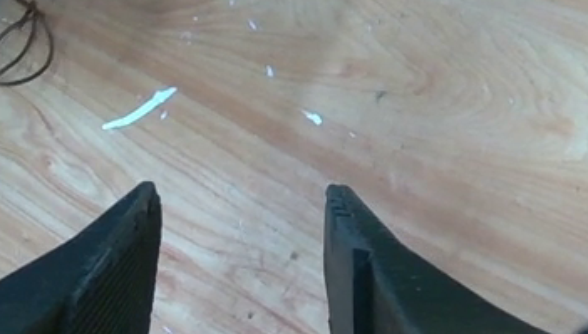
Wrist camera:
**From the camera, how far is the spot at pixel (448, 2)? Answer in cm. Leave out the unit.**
26.5

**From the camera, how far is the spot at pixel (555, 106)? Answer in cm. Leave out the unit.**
24.9

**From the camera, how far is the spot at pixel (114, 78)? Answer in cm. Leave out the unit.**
29.2

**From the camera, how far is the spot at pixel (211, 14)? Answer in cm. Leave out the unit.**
28.8

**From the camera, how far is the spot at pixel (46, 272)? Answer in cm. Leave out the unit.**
9.7

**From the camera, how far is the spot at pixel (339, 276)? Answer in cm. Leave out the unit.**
11.5

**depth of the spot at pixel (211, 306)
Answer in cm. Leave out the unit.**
26.4

